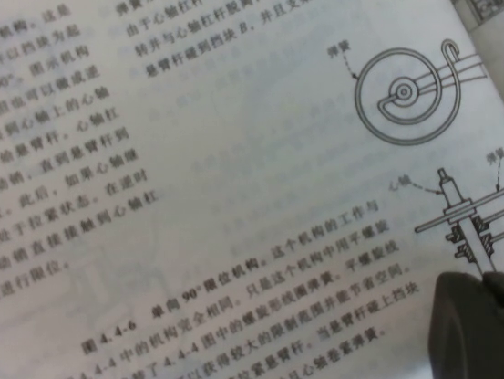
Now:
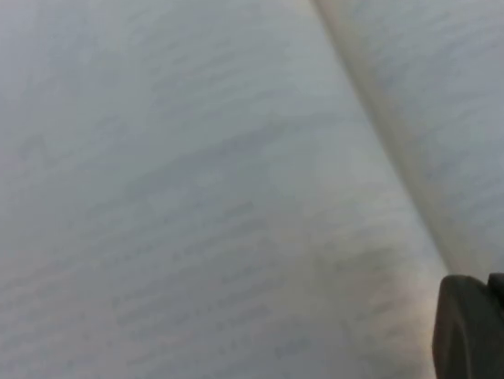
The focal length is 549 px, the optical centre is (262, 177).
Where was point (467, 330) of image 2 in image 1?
on the gripper
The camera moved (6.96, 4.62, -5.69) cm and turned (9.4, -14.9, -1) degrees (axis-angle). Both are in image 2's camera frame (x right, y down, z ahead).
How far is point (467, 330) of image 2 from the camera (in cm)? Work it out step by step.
Same point in image 1: it moves with the camera, so can't triangulate
Depth ≈ 8.8 cm
